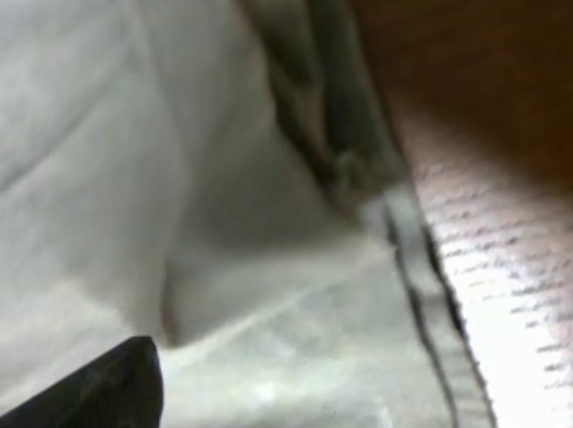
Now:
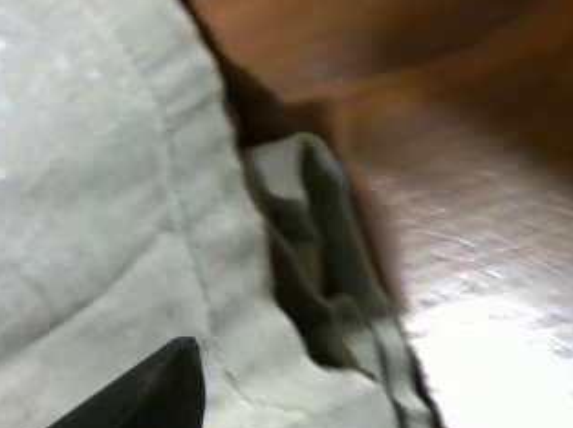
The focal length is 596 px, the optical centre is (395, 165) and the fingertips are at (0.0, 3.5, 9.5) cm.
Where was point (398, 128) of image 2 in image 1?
out of view
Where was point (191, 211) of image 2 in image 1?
[162, 40]
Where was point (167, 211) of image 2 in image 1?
[131, 44]
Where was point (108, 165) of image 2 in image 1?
out of view
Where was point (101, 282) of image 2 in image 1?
[46, 142]
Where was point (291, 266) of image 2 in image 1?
[288, 106]
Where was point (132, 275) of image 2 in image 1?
[87, 128]
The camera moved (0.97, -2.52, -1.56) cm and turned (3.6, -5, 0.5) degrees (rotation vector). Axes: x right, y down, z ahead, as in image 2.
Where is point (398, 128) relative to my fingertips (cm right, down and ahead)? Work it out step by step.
Same point in image 1: out of view, so can't triangulate
Estimated depth: about 13.2 cm
Right of the camera = (x - centre x) * depth / focal length = (398 - 395) * 13.2 / 596 = 0.1 cm
Down from the camera = (y - centre y) * depth / focal length = (128 - 165) * 13.2 / 596 = -0.8 cm
Offset = (right, down, depth) - fingertips = (0.1, -0.8, 13.2) - (0.0, 3.5, 9.5) = (0.1, -4.3, 3.7) cm
Would closing now pinch that exact spot? no
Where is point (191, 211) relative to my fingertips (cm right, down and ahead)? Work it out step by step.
Same point in image 1: (162, 40)
Lens distortion: small
Corrected for the turn = (162, 40) rotated by (-3.6, 5, -0.5) degrees = (221, 83)
Parallax in y = 83 - 211 = -128 px
Pixels from centre = 83 - 165 = -82 px
Depth = (focal length * move down - pixels from centre * move ahead) / parallax = (596 * (-2.52) - (-82) * (-1.56)) / (-128) = (-1501.92 - 127.92) / (-128) = -1629.84 / (-128) = 12.7 cm
Right of the camera = (x - centre x) * depth / focal length = (191 - 395) * 12.7 / 596 = -4.3 cm
Down from the camera = (y - centre y) * depth / focal length = (211 - 165) * 12.7 / 596 = 1.0 cm
Offset = (right, down, depth) - fingertips = (-4.3, 1.0, 12.7) - (0.0, 3.5, 9.5) = (-4.3, -2.5, 3.2) cm
Would closing now pinch that exact spot? no
